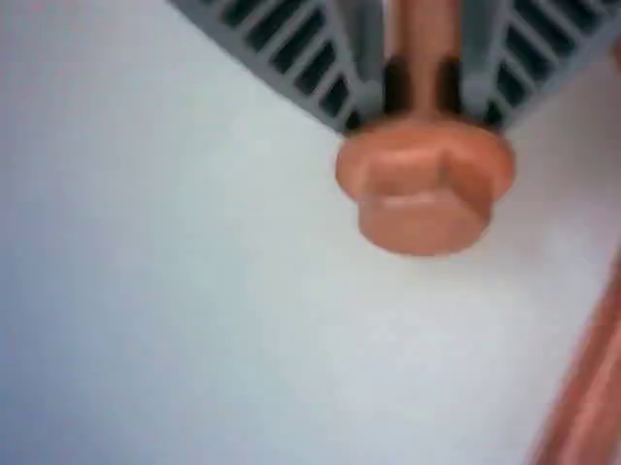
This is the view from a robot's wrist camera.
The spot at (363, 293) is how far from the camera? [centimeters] 13 centimeters.
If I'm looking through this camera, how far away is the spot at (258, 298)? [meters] 0.13 meters.
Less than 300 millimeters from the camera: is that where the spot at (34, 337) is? Yes.
